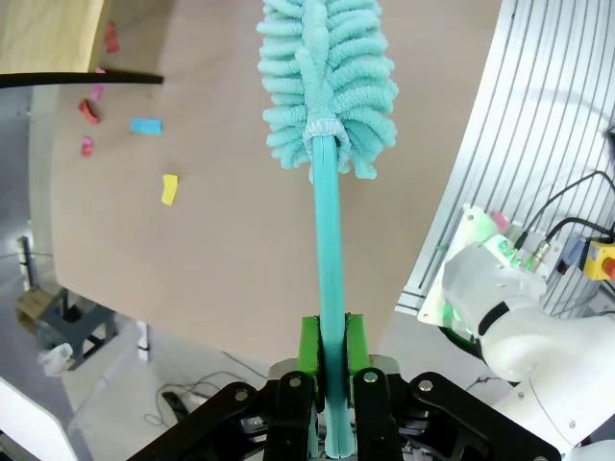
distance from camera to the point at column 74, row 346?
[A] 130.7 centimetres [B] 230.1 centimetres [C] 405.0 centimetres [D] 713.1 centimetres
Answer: A
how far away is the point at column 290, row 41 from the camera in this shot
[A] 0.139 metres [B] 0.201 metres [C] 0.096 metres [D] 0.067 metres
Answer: A
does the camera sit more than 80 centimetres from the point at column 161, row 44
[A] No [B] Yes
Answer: A
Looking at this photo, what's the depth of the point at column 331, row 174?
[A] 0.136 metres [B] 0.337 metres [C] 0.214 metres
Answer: A
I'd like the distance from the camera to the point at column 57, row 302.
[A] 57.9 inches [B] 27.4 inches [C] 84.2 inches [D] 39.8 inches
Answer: A
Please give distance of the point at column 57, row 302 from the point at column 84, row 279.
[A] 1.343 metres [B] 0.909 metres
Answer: A
